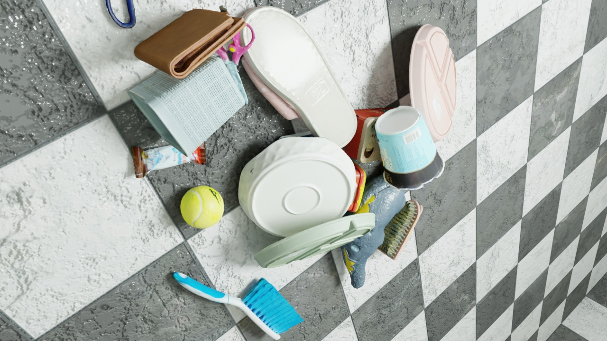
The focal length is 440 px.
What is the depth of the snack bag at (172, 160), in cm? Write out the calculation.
Opposite edges: (133, 162), (206, 159)
True size ≈ 10.5 cm
Size in pixels = √((206 - 133)² + (162 - 159)²) = 73 px
Depth = focal length · true size / size in pixels = 440 · 10.5 / 73 = 63.3 cm
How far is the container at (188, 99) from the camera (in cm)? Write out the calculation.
Opposite edges: (152, 126), (228, 67)
True size ≈ 12.7 cm
Size in pixels = √((228 - 152)² + (126 - 67)²) = 96 px
Depth = focal length · true size / size in pixels = 440 · 12.7 / 96 = 58.2 cm
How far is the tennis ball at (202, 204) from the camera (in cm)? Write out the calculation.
Opposite edges: (179, 207), (224, 207)
True size ≈ 6.8 cm
Size in pixels = 224 - 179 = 45 px
Depth = focal length · true size / size in pixels = 440 · 6.8 / 45 = 66.5 cm
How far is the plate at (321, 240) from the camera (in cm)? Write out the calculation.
Opposite edges: (256, 260), (374, 221)
True size ≈ 22.3 cm
Size in pixels = √((374 - 256)² + (260 - 221)²) = 124 px
Depth = focal length · true size / size in pixels = 440 · 22.3 / 124 = 79.1 cm
